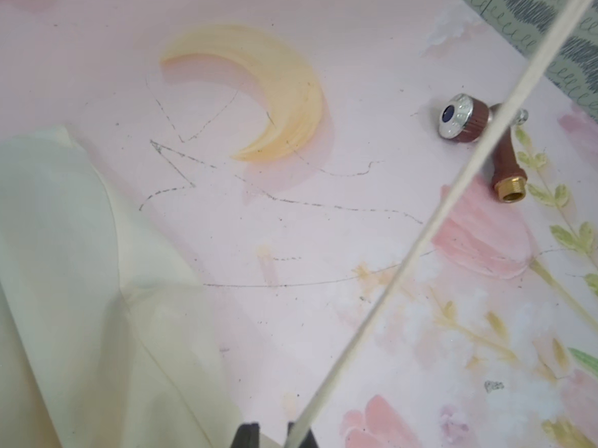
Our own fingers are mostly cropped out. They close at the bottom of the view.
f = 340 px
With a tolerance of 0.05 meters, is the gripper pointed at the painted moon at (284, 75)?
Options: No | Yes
No

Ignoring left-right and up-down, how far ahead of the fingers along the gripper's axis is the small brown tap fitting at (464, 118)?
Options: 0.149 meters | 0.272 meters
0.272 meters

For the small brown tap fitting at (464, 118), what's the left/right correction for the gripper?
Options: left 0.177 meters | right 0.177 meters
right 0.177 meters

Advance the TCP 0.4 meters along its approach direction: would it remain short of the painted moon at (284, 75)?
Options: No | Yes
No

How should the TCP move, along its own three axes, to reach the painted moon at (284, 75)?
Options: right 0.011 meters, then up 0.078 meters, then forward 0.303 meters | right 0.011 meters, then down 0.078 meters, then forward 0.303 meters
right 0.011 meters, then up 0.078 meters, then forward 0.303 meters

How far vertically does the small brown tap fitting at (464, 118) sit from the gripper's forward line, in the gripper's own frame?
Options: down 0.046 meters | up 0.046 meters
up 0.046 meters

